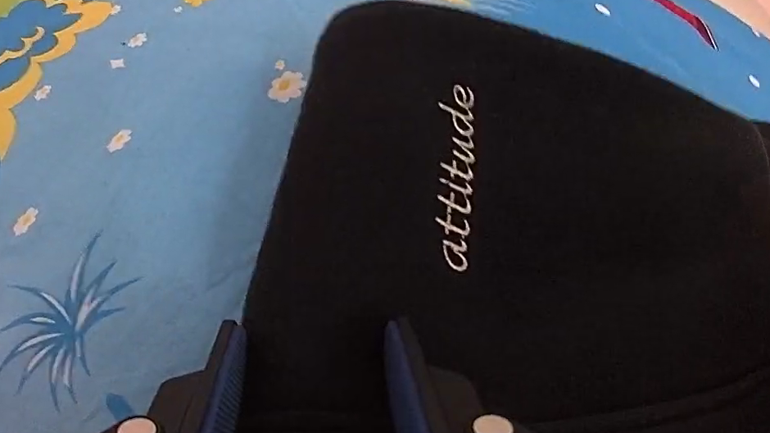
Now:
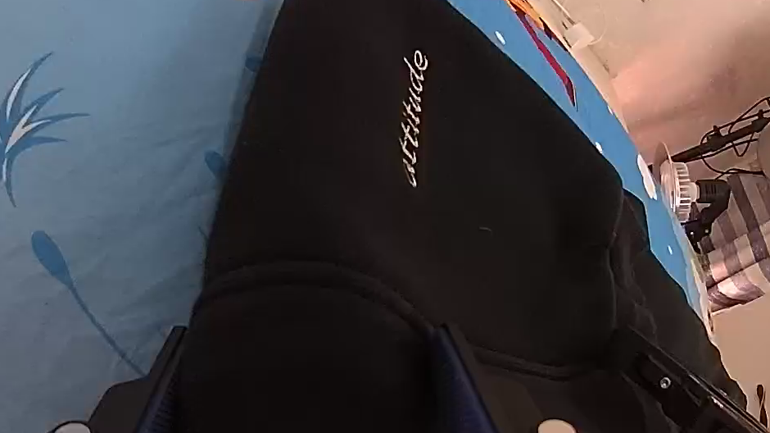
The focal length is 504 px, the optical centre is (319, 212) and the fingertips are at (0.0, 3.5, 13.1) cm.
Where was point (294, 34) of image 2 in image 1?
[313, 126]
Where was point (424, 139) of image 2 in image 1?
[479, 196]
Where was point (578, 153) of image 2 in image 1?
[685, 119]
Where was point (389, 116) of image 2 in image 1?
[426, 185]
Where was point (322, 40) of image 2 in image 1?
[341, 122]
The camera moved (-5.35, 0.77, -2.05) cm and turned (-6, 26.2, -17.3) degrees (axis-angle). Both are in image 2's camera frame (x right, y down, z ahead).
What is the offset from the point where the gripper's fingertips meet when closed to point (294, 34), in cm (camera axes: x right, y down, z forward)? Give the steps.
Same point in image 1: (313, 126)
Lens distortion: small
Without the rotation = (313, 126) rotated by (6, -26.2, 17.3) degrees = (104, 22)
Disparity in x = 104 − 294 = -190 px
Pixels from centre = 104 − 319 = -215 px
Depth = (focal length × move right − pixels from centre × move ahead) ÷ disparity = (504 × (-5.35) − (-215) × (-2.05)) ÷ (-190) = (-2696.4 − 440.75) ÷ (-190) = -3137.15 ÷ (-190) = 16.5 cm
Right of the camera ≈ -0.8 cm
Down from the camera ≈ -6.1 cm
Offset = (right, down, depth) − fingertips = (-0.8, -6.1, 16.5) − (0.0, 3.5, 13.1) = (-0.8, -9.6, 3.4) cm
Would the fingertips close on that exact spot? no
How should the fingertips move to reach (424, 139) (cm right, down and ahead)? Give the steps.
Same point in image 1: (479, 196)
Lens distortion: small
Without the rotation = (479, 196) rotated by (6, -26.2, 17.3) degrees = (252, 157)
Disparity in x = 252 − 424 = -172 px
Pixels from centre = 252 − 319 = -67 px
Depth = (focal length × move right − pixels from centre × move ahead) ÷ disparity = (504 × (-5.35) − (-67) × (-2.05)) ÷ (-172) = (-2696.4 − 137.35) ÷ (-172) = -2833.75 ÷ (-172) = 16.5 cm
Right of the camera = (x − centre x) × depth ÷ focal length = (424 − 319) × 16.5 ÷ 504 = 3.4 cm
Down from the camera = (y − centre y) × depth ÷ focal length = (139 − 212) × 16.5 ÷ 504 = -2.4 cm
Offset = (right, down, depth) − fingertips = (3.4, -2.4, 16.5) − (0.0, 3.5, 13.1) = (3.4, -5.9, 3.4) cm
Would the fingertips close on that exact spot? no
